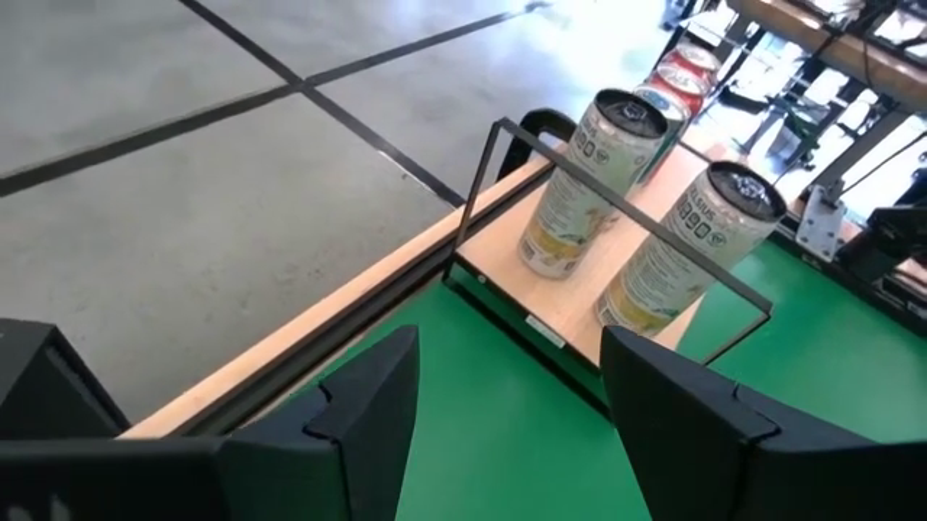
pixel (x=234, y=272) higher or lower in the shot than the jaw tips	higher
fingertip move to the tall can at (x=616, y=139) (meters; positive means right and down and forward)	(0.09, -0.03, 0.22)
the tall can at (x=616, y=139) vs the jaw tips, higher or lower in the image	higher
